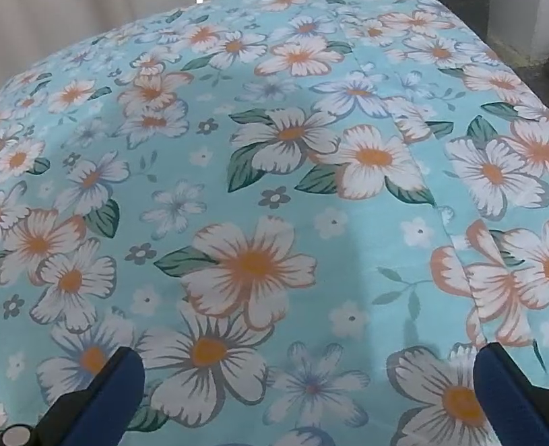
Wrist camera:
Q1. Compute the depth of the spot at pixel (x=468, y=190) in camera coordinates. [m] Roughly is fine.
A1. 0.23

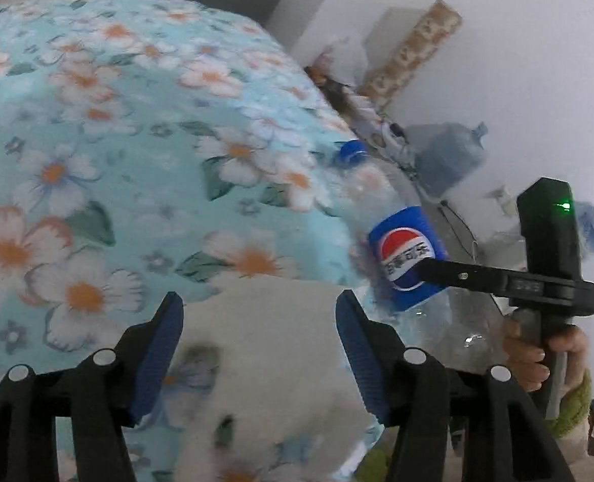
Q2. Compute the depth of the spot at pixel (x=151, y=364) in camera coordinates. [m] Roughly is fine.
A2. 0.07

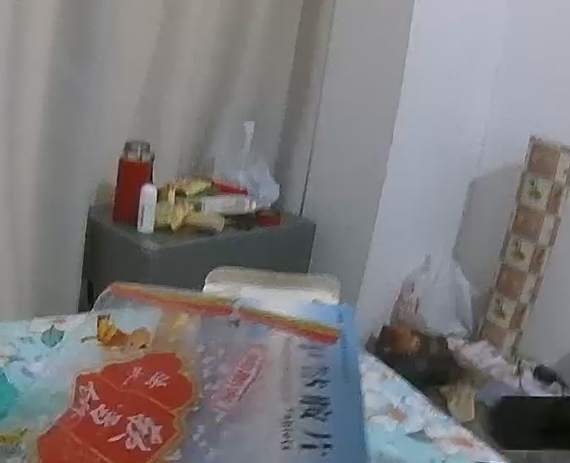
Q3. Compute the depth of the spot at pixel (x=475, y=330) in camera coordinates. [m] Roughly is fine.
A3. 1.73

